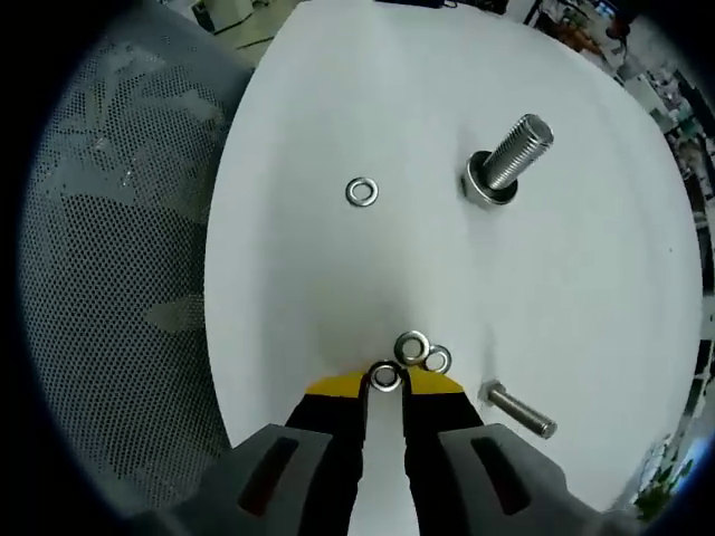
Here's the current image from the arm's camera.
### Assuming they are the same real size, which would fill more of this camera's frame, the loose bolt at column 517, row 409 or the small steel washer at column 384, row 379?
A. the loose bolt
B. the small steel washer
A

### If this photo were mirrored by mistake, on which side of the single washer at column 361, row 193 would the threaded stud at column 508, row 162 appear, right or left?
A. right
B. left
B

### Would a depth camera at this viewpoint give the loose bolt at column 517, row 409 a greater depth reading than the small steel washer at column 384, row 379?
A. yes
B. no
B

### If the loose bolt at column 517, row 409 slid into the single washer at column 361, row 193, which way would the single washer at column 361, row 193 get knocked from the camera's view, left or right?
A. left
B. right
A

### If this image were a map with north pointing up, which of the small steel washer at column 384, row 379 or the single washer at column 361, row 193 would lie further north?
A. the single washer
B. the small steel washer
A

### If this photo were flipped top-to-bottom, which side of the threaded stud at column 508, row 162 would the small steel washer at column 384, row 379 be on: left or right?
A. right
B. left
B

